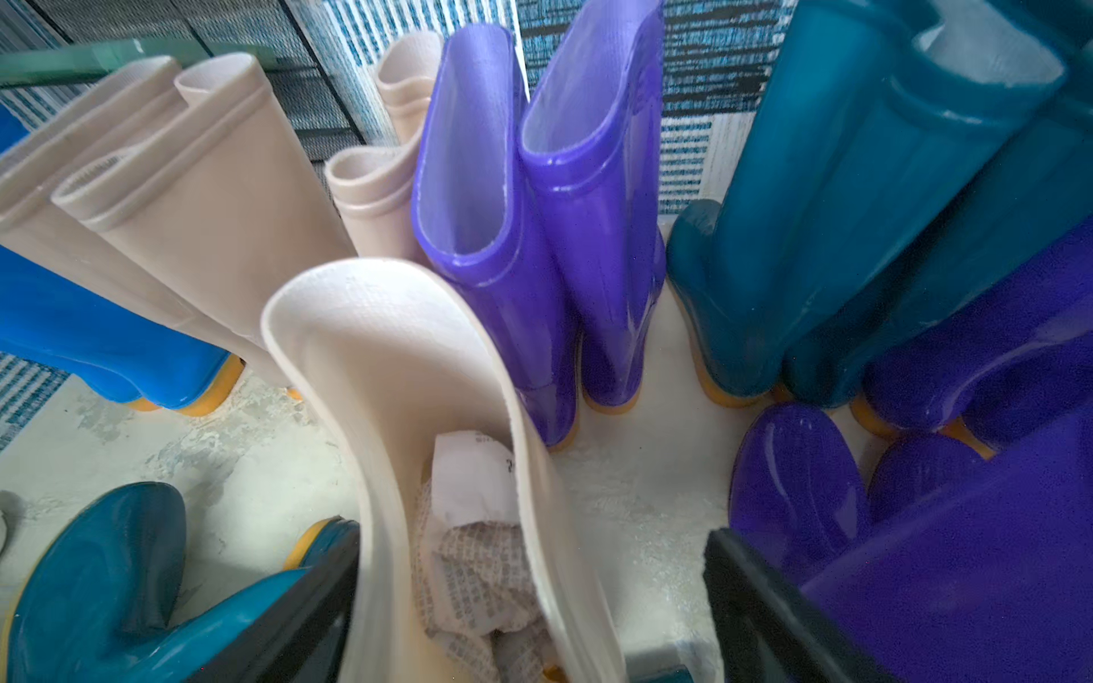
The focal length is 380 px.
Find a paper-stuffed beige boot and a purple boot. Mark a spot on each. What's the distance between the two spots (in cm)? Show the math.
Paper-stuffed beige boot: at (210, 202), depth ~ 23.8 cm
Purple boot: at (590, 138), depth ~ 14.7 cm
Gap across the image ~ 22.3 cm
Depth gap = 23.8 - 14.7 = 9.1 cm
Total distance = sqrt(gap across the image**2 + depth gap**2) = sqrt(22.3**2 + 9.1**2) = 24.1 cm
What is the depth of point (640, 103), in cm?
20.0
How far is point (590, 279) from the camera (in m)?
0.205
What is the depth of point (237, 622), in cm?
22.8
